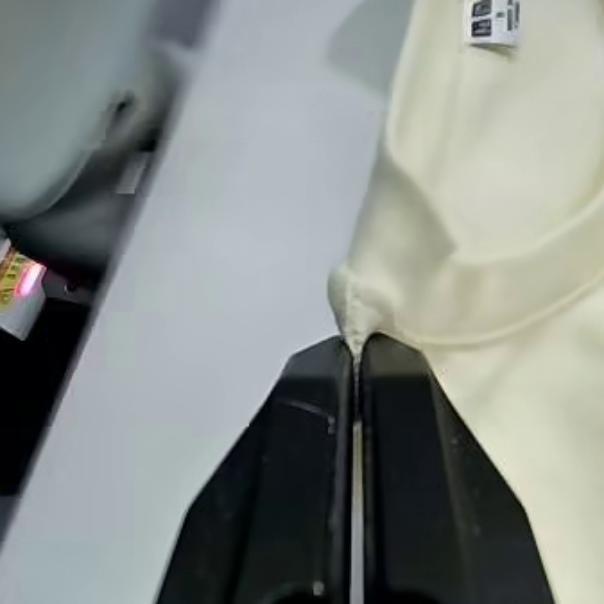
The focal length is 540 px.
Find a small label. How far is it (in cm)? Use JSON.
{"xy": [493, 15], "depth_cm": 15.6}
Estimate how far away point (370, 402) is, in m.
0.073
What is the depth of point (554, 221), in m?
0.127
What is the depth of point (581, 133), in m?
0.138
